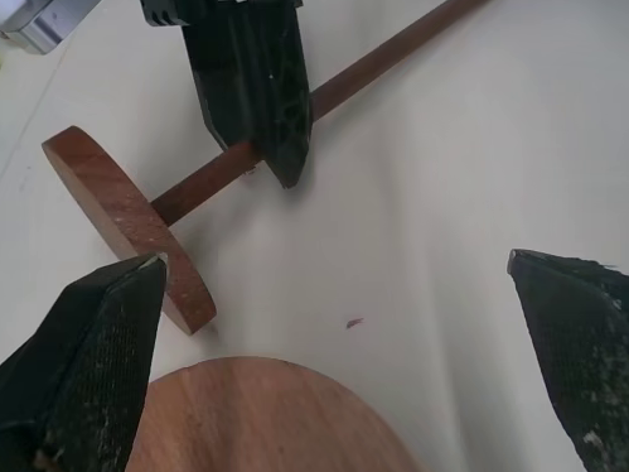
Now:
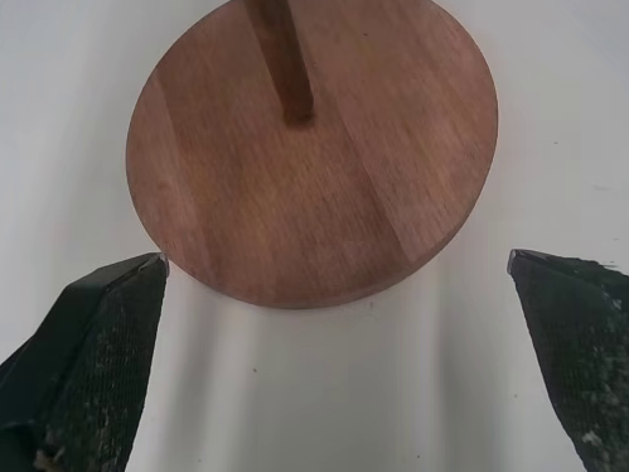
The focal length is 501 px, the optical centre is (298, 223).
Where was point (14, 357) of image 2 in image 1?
on the gripper
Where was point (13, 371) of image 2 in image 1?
on the gripper
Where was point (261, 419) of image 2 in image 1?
out of view
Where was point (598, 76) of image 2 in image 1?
out of view
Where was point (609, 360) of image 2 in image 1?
on the gripper
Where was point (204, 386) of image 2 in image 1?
out of view
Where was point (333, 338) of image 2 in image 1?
out of view
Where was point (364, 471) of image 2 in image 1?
out of view
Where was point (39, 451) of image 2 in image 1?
on the gripper
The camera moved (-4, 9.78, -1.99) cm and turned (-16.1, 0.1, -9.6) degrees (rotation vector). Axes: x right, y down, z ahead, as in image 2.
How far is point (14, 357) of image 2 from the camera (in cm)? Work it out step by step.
In image 1: it moves with the camera, so can't triangulate
Depth ≈ 6.5 cm
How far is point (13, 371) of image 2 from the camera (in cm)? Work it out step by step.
In image 1: it moves with the camera, so can't triangulate
Depth ≈ 6.2 cm
